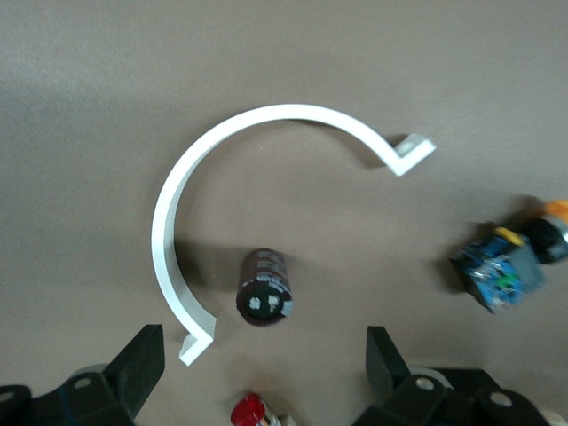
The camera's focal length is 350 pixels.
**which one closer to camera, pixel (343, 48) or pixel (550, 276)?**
pixel (343, 48)

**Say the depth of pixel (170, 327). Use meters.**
0.231

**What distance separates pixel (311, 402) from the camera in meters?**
0.254

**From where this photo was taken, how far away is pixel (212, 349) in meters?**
0.237

